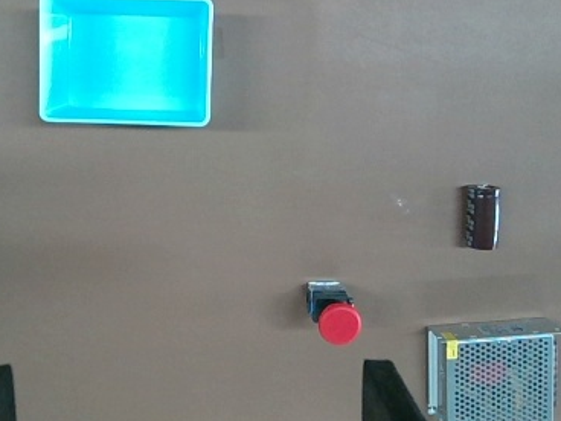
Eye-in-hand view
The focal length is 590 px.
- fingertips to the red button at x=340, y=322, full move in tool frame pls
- 10.9 centimeters to the right, then 12.0 centimeters down, then 35.3 centimeters forward.
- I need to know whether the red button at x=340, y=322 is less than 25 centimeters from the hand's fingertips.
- No.
